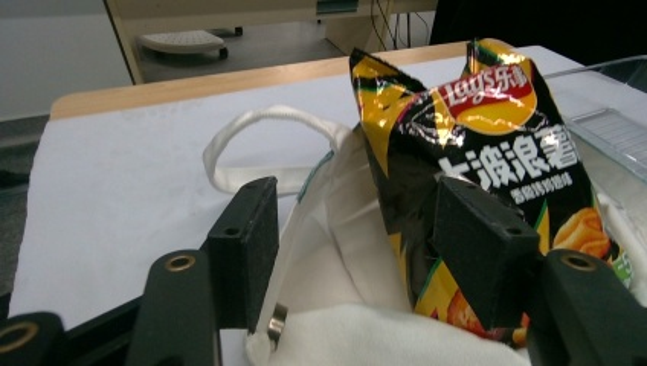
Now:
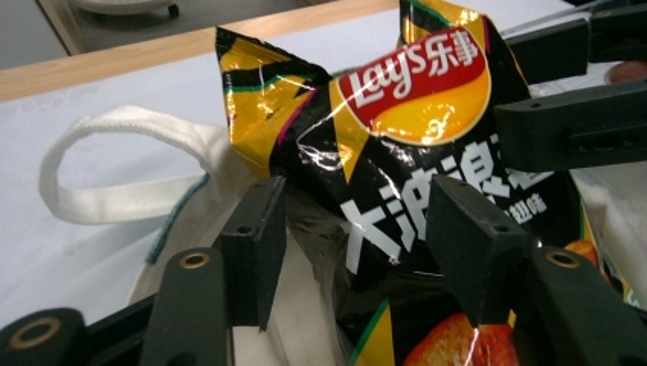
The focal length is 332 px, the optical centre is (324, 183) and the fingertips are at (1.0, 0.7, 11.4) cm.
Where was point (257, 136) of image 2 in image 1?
[379, 119]
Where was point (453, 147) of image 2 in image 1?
[508, 136]
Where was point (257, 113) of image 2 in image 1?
[374, 106]
